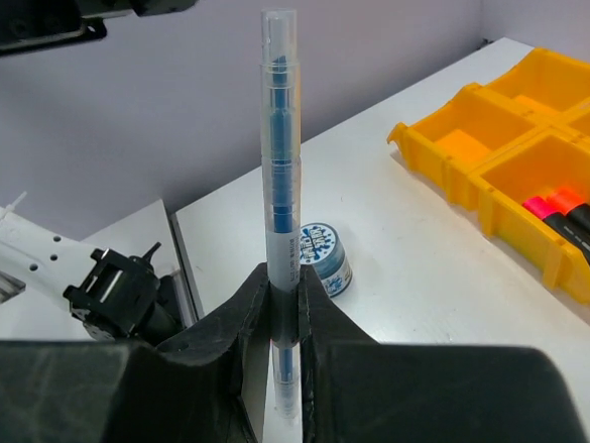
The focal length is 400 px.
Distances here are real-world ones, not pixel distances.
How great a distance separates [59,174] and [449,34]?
744 millimetres

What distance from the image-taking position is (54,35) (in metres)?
0.139

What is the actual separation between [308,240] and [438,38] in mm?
540

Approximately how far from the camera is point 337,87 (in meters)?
0.729

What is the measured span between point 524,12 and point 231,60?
1.675 feet

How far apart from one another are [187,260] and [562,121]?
538mm

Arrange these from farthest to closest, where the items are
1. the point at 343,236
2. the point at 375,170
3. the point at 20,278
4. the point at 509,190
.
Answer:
the point at 375,170, the point at 343,236, the point at 509,190, the point at 20,278

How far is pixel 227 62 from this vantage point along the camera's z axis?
2.069 feet

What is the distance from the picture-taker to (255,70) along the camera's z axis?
2.145ft

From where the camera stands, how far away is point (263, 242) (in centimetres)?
58.2

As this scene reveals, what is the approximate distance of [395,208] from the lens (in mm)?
545

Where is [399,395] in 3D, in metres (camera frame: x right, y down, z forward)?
(0.008, 0.014, 0.031)

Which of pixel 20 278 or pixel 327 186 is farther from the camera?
pixel 327 186

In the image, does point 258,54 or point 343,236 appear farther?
point 258,54

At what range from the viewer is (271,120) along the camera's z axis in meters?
0.096

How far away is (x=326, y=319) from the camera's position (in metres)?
0.091

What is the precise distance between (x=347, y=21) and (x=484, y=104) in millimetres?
283

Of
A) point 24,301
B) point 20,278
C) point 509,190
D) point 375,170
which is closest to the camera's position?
point 20,278

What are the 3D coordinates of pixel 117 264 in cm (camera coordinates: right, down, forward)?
(-18.8, 4.6, 42.1)

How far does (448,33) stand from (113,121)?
629mm

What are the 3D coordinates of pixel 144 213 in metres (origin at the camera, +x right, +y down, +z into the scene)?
(-0.270, -0.014, 0.715)

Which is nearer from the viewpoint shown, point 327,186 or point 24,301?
point 327,186

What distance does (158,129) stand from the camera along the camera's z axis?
652mm
